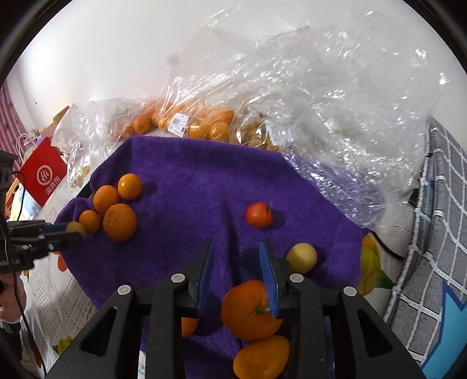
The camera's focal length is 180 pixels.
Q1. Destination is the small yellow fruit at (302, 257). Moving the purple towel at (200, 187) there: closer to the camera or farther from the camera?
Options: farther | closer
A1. closer

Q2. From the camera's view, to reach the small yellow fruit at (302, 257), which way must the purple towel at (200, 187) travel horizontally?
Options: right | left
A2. right

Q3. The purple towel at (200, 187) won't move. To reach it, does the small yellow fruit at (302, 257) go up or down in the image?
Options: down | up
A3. up

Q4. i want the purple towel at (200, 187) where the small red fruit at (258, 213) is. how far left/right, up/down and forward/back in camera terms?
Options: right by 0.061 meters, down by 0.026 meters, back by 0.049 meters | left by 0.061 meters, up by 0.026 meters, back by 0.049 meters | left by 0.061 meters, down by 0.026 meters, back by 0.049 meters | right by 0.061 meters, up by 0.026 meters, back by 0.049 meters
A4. right by 0.061 meters, down by 0.026 meters, back by 0.049 meters

